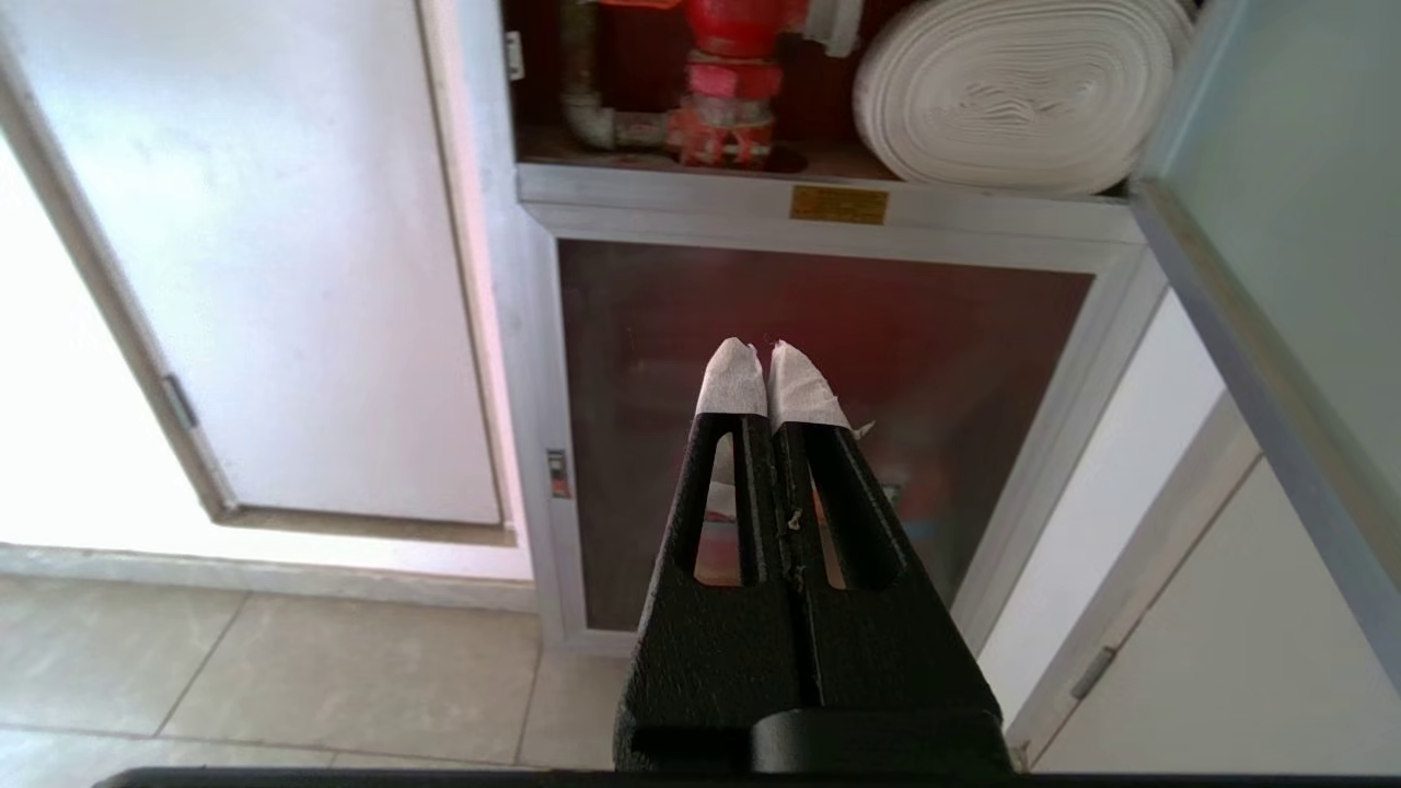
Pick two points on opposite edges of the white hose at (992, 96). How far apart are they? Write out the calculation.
Actual size ≈ 28.0 cm
Edges: (855, 96), (1166, 96)
Size in pixels = 1166 - 855 = 311 px
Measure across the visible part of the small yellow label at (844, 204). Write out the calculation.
Actual size ≈ 9.1 cm
Edges: (792, 201), (886, 208)
Size in pixels = sqrt((886 - 792)^2 + (208 - 201)^2) = 94 px
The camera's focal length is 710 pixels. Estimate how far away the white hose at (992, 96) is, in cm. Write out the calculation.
Depth = focal length * actual size / size in pixels = 710 * 28.0 / 311 = 63.9 cm
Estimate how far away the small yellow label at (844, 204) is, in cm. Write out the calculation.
Depth = focal length * actual size / size in pixels = 710 * 9.1 / 94 = 68.7 cm
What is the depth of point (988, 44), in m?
0.634
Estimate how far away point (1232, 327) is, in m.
0.436
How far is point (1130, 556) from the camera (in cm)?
77.0
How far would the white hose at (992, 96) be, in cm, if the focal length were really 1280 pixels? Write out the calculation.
Depth = focal length * actual size / size in pixels = 1280 * 28.0 / 311 = 115.2 cm
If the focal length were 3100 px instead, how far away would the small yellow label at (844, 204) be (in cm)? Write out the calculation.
Depth = focal length * actual size / size in pixels = 3100 * 9.1 / 94 = 300.1 cm
